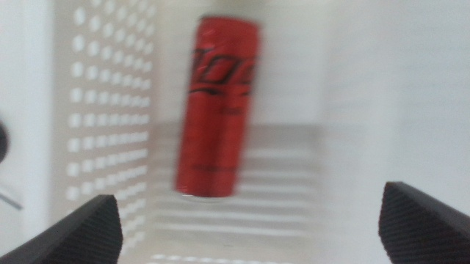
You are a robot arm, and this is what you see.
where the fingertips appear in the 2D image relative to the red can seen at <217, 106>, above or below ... below
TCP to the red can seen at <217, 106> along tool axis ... 0.142 metres
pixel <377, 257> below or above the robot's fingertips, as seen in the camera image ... below
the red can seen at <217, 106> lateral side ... left
